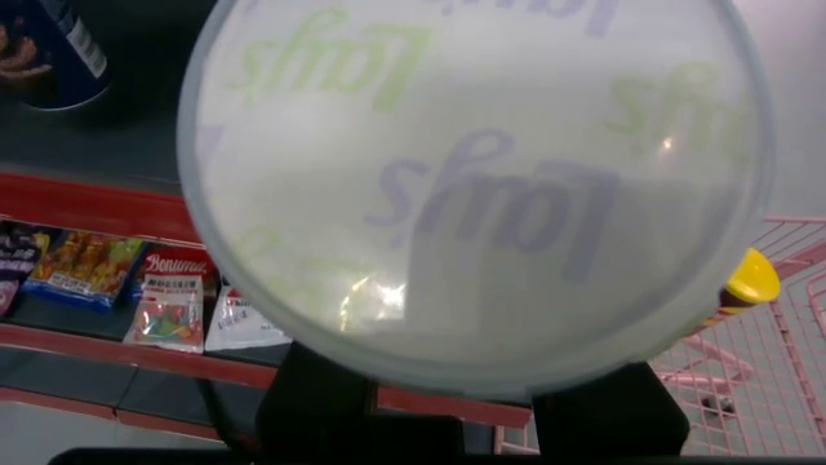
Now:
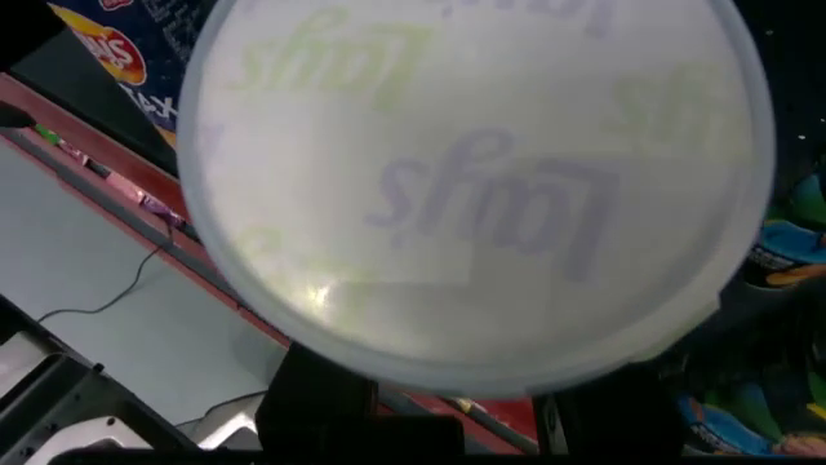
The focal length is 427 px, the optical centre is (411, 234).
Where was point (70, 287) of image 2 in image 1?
out of view
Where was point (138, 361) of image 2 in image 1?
out of view
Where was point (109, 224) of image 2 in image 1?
out of view
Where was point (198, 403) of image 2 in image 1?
out of view
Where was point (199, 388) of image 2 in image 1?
out of view
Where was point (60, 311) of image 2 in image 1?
out of view
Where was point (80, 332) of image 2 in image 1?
out of view
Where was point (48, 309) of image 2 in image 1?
out of view
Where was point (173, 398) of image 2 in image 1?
out of view
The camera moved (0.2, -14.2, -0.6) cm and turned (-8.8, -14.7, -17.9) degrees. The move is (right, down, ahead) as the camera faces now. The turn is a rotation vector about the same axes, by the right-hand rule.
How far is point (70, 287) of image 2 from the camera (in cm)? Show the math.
In image 1: out of view, so can't triangulate
Depth ≈ 135.8 cm
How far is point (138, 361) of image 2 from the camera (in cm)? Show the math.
In image 1: out of view, so can't triangulate
Depth ≈ 123.8 cm
